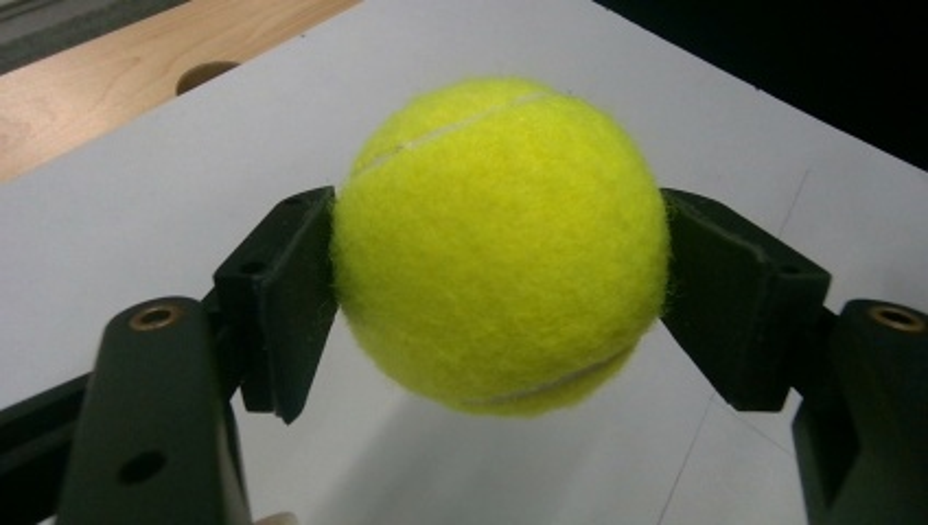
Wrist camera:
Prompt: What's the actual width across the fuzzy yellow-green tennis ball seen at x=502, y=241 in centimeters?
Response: 6.8 cm

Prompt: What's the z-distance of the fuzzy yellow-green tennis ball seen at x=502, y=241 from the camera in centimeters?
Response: 8.2 cm

